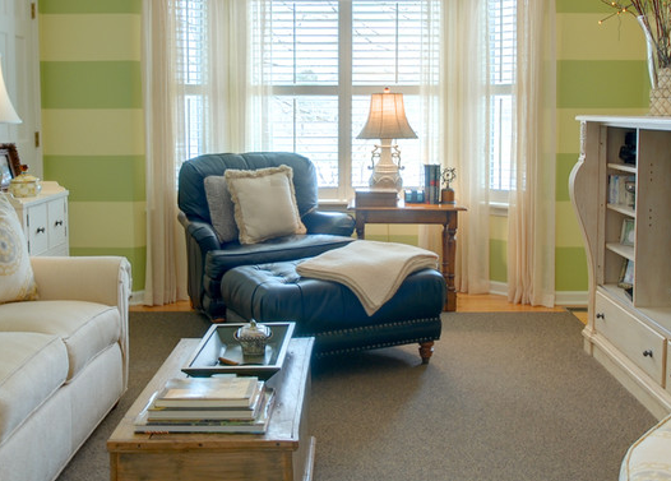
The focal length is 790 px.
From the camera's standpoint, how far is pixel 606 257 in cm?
404

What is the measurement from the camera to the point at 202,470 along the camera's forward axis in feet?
6.67

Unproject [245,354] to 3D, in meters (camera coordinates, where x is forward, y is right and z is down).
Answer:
(2.51, -0.28, 0.35)

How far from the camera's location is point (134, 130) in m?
5.06

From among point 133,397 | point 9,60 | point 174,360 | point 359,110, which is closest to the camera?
point 174,360

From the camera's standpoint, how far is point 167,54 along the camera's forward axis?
4.97 metres

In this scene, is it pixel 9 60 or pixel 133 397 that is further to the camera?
pixel 9 60

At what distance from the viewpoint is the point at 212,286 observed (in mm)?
4405

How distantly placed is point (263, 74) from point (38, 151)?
1.53m

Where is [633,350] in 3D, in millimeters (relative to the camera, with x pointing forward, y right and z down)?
(3581, 1329, 484)

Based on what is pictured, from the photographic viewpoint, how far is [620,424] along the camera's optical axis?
10.5ft

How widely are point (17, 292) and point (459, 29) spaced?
3340 mm

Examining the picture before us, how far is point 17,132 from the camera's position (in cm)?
468

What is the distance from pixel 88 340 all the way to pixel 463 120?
123 inches

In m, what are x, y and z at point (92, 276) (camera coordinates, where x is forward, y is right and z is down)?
(3.30, -1.01, 0.14)

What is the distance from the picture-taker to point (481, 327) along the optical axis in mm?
4655

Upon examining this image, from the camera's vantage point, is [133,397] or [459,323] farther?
[459,323]

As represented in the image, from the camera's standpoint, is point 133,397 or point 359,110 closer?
point 133,397

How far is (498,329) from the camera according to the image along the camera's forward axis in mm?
4609

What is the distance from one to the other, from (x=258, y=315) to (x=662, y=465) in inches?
82.2

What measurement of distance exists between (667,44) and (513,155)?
190 cm

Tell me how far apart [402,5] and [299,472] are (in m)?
3.81

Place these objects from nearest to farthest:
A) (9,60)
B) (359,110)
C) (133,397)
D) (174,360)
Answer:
1. (174,360)
2. (133,397)
3. (9,60)
4. (359,110)
